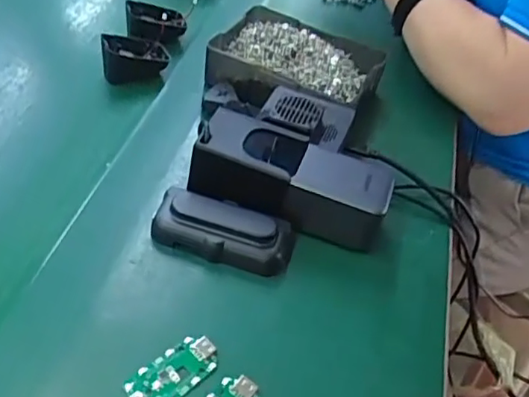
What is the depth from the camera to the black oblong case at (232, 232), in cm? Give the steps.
Edges: (156, 212), (292, 254)
True size parallel to the image plane ~ 11.0 cm
Size in pixels = sqrt((292 - 156)**2 + (254 - 212)**2) = 142 px
Focal length ~ 580 px
Distance = focal length * true size / size in pixels = 580 * 11.0 / 142 = 44.9 cm
